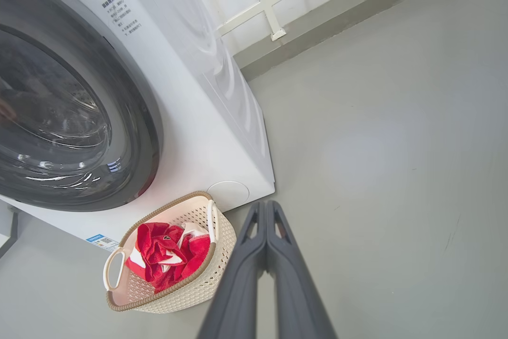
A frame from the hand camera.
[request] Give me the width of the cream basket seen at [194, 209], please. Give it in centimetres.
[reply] 29.2
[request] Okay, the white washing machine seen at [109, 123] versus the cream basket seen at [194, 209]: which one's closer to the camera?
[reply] white washing machine
